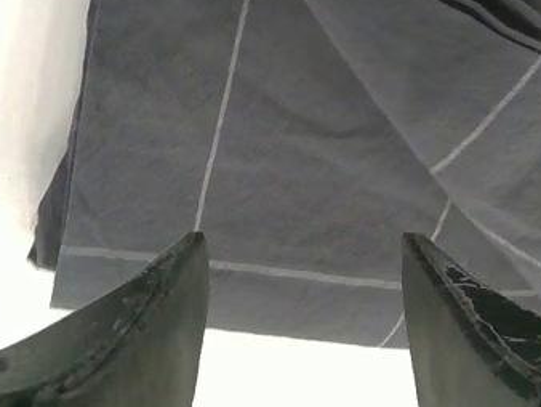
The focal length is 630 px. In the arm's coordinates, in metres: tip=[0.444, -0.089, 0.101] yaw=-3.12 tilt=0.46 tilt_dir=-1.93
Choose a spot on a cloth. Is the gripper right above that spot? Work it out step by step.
Cloth: pixel (436, 104)
Where the gripper would land: (267, 136)
Gap right in the picture ≈ 0.047 m
Gap up in the picture ≈ 0.018 m
Picture right, in the arm's axes = (cos(yaw), sin(yaw)) = (cos(-3.12), sin(-3.12)) = (-1.000, -0.022)
Picture up, in the arm's axes = (-sin(yaw), cos(yaw)) = (0.022, -1.000)
Move = gap right × picture right + gap up × picture up = 0.047 × (-1.000, -0.022) + 0.018 × (0.022, -1.000) = (-0.047, -0.019) m
New position = tip + move = (0.444, -0.089) + (-0.047, -0.019) = (0.397, -0.108) m
Distance to move = √((-0.047)² + (-0.019)²) = 0.051 m
Lined up (within 0.02 m)? 0.051 ≥ 0.02, so no
